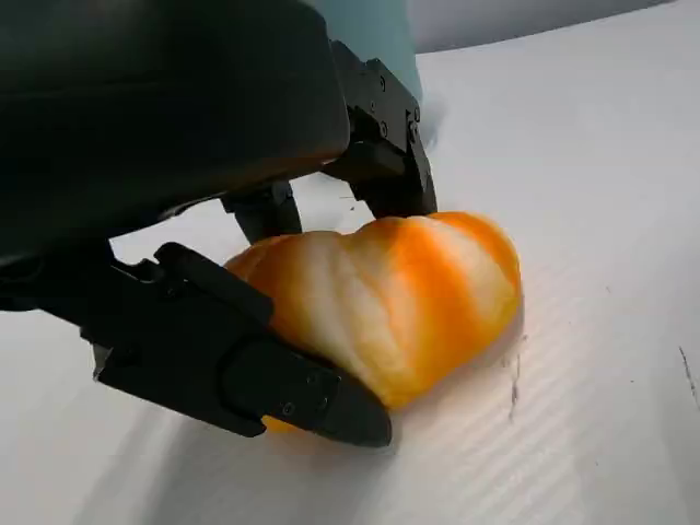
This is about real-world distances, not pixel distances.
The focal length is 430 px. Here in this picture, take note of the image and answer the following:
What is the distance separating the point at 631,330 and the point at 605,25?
258 mm

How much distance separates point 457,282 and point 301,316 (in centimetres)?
4.6

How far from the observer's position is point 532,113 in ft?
0.779

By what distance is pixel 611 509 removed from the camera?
3.96 inches

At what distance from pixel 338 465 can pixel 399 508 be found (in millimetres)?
23

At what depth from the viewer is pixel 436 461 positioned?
12.1 centimetres

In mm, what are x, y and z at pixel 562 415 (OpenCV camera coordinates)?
(58, 42, 119)

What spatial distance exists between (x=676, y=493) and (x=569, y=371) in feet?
0.123

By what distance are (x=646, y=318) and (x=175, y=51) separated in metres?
0.143

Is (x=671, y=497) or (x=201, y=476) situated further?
(x=201, y=476)

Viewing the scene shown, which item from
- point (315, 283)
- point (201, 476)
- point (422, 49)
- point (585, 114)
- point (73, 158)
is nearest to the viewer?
point (73, 158)

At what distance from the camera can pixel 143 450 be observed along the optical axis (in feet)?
0.521

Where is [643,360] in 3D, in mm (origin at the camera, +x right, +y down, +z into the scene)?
(83, 28, 123)

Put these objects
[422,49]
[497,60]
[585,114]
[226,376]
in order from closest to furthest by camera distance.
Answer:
[226,376]
[585,114]
[497,60]
[422,49]

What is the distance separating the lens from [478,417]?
12.7 centimetres

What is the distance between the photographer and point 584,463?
109mm

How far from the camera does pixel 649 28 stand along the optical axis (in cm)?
26.8

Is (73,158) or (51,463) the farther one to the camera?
(51,463)

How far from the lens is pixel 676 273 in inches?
5.47

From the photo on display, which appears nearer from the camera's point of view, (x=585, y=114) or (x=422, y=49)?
(x=585, y=114)

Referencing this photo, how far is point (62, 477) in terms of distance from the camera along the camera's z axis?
16.2cm

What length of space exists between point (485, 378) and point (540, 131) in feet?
0.484

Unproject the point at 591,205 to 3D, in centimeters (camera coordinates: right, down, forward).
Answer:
(9.5, -2.4, 17.3)
